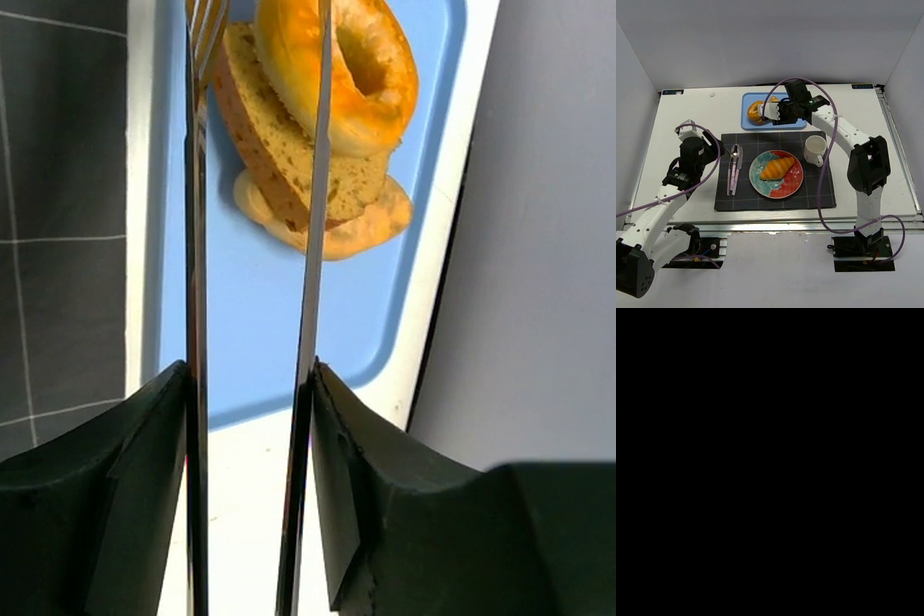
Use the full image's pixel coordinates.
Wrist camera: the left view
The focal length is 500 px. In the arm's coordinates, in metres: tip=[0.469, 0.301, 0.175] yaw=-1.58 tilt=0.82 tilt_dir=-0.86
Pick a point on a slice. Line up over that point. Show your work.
Slice: at (271, 141)
Spot straight below the gripper: (78, 262)
Offset right in the image ≈ 0.083 m
Offset up in the image ≈ 0.059 m
Image right, in the arm's axes = (cos(yaw), sin(yaw)) = (cos(-1.58), sin(-1.58)) = (-0.009, -1.000)
Image up, in the arm's axes = (-sin(yaw), cos(yaw)) = (1.000, -0.009)
Move = offset right × image right + offset up × image up = 0.083 × (-0.009, -1.000) + 0.059 × (1.000, -0.009) = (0.058, -0.084) m
New position = tip + move = (0.469, 0.301) + (0.058, -0.084) = (0.527, 0.217) m
Distance to move = √(0.058² + (-0.084)²) = 0.102 m
Lined up already (within 0.02 m)? 0.102 ≥ 0.02, so no
